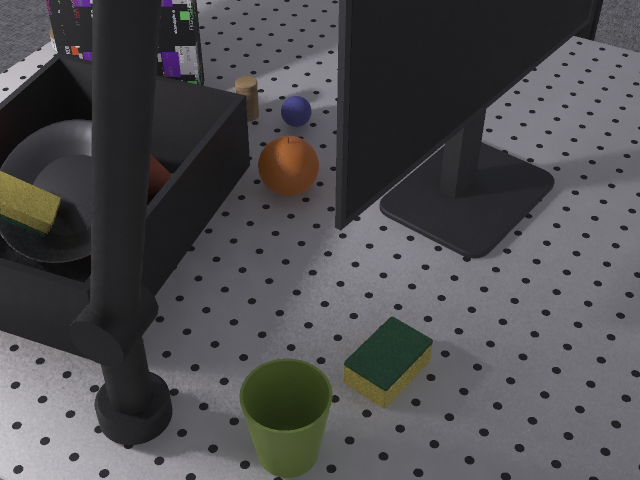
In this image, the depth of the sponge at pixel (387, 361) is roughly 98 cm.
The distance from the camera to the cylinder at pixel (251, 93) comes out to 135 cm.
The z-distance from the camera to the ball at pixel (296, 111) is 134 cm.
Measured from the camera, the farther of the spot at (308, 107) and the cup at pixel (286, 408) is the spot at (308, 107).
From the lens, the spot at (46, 172) is about 117 cm away.
The picture puts the spot at (84, 99) at a depth of 133 cm.
The spot at (516, 427) appears at a camera distance of 97 cm.
